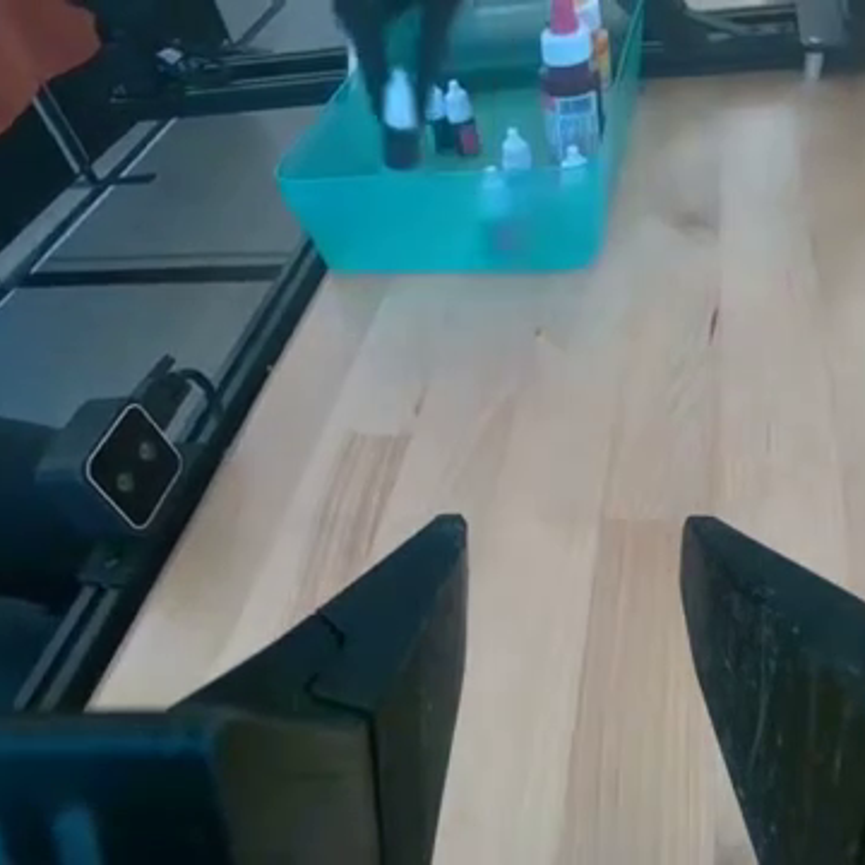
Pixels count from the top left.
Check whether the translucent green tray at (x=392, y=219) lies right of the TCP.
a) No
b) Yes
a)

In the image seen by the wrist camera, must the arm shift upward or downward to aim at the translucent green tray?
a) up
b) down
a)

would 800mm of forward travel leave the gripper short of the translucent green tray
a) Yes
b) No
b)

